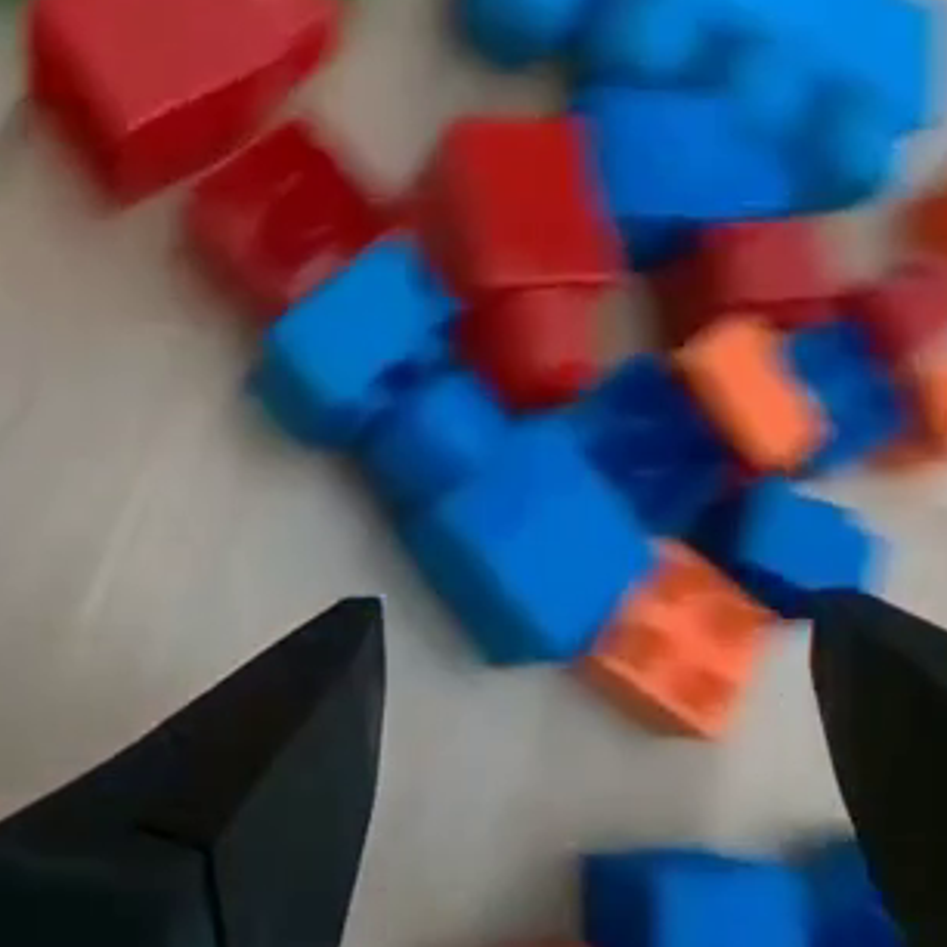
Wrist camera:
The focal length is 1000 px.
the blue block at pixel x=530, y=546 grasp width: 4.1 centimeters
true width of the long red block at pixel x=518, y=227: 4.0 centimeters
